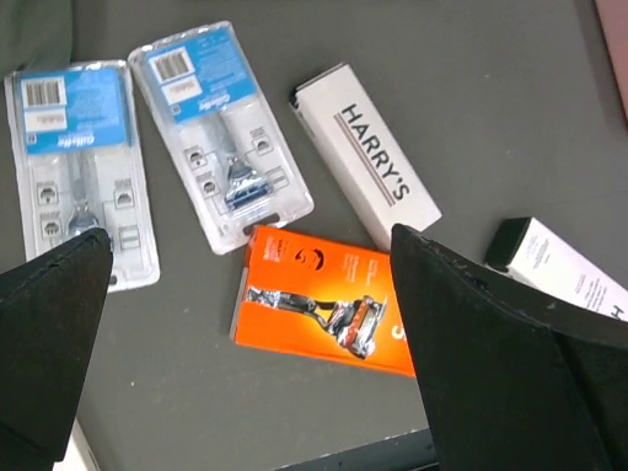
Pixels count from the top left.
Input: Suppose the planner flips the frame vertically. Which side, right or left, holds the blister pack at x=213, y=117?
Output: left
Input: Suppose a toy car drives from the blister pack straight to the photo's right side. Does it have to cross the middle of the photo?
Output: yes
